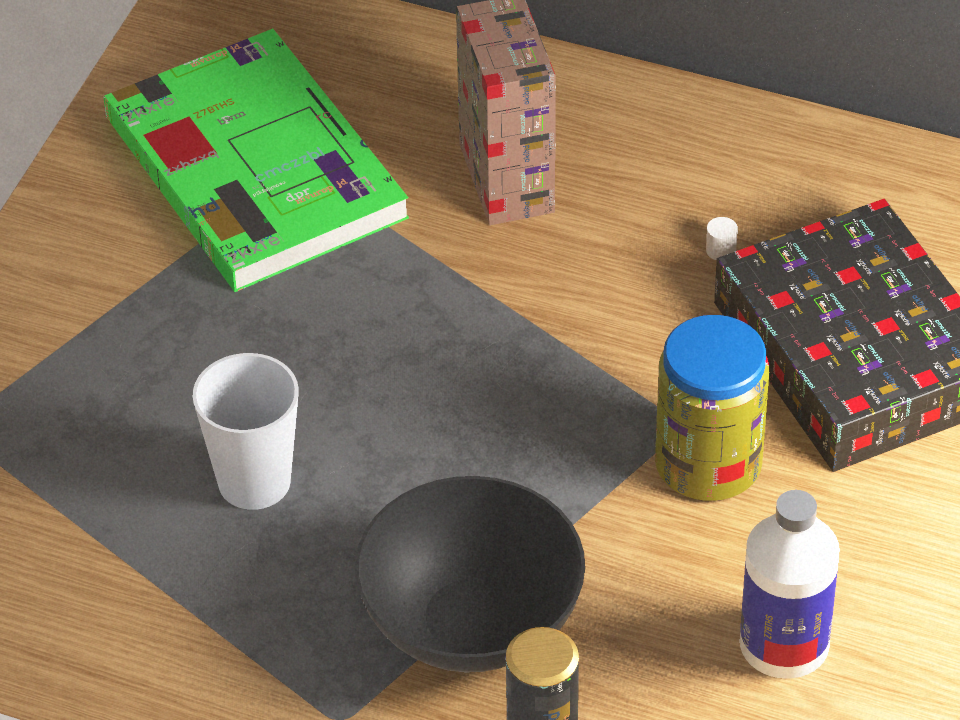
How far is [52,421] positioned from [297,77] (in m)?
0.426

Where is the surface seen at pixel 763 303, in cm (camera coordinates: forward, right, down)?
(279.2, 23.4, -4.7)

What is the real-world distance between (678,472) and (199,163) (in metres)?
0.540

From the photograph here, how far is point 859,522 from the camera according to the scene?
2710mm

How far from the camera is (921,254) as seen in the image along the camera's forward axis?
9.273 feet

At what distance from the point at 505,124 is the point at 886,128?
37.5 cm

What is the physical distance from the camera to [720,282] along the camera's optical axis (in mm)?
2839

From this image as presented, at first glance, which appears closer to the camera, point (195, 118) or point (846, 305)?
point (846, 305)

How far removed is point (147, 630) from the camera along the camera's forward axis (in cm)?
264.7

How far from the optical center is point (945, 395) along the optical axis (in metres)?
2.737

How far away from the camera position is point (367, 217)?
2.915 m

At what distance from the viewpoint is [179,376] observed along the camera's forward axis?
2.823m

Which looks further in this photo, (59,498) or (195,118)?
(195,118)

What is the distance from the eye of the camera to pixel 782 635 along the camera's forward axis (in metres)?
2.568

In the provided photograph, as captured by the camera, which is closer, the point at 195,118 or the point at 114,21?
the point at 195,118

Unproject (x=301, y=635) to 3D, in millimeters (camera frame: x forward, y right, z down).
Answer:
(2642, -139, 215)

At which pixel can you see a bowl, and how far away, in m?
(468, 570), 2.675 m

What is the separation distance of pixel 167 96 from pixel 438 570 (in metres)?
0.577
